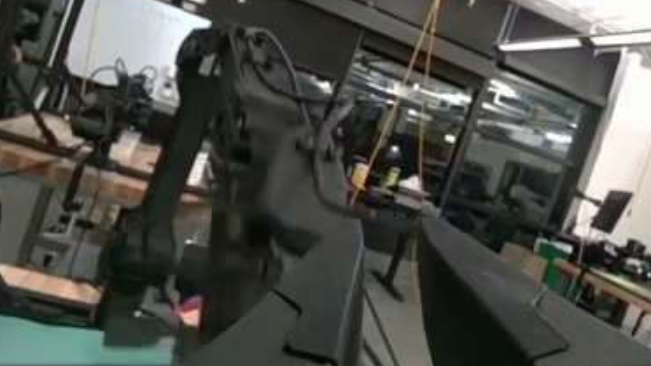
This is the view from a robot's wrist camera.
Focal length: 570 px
Q1. Report the depth value at pixel column 441, row 172.
A1. 5.35 m

Q2. Pixel column 207, row 35 is how far from the camera?
A2. 0.61 m

Q3. Pixel column 18, row 225: more than 5 m from the lens or not? (yes/no)
A3. No

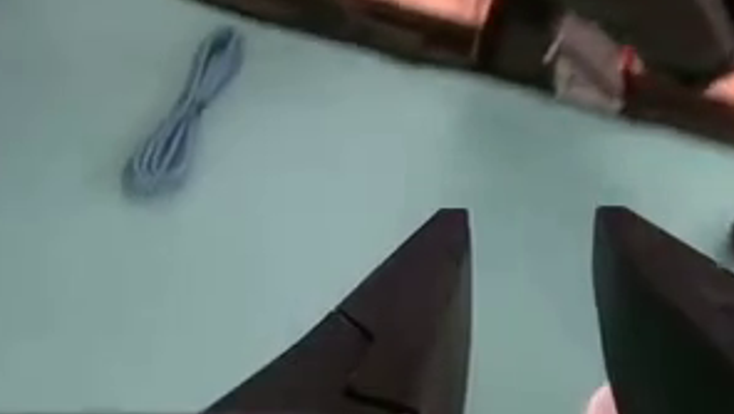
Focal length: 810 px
Q4. Report the depth value at pixel column 276, row 350.
A4. 0.38 m

Q5. Pixel column 226, row 152 is how far from the camera?
A5. 0.47 m

Q6. Pixel column 368, row 219: more than 0.34 m from the lens or not? (yes/no)
A6. Yes

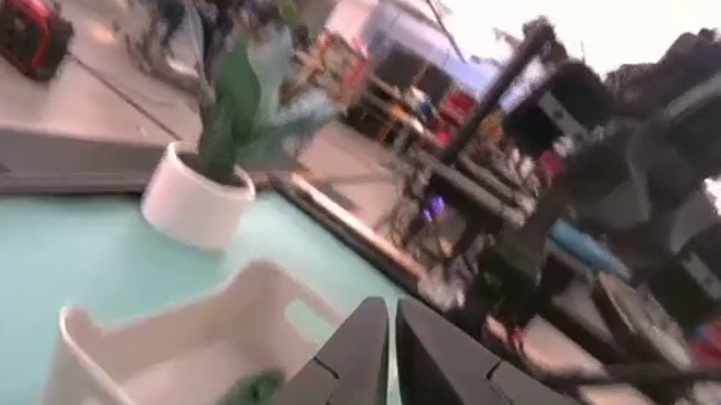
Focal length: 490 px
Q7. Report the depth value at pixel column 700, row 56.
A7. 0.33 m

Q8. Pixel column 120, row 295 is how far from the camera?
A8. 0.41 m

Q9. Pixel column 698, row 254: more than 0.2 m from the lens or not? (yes/no)
A9. Yes

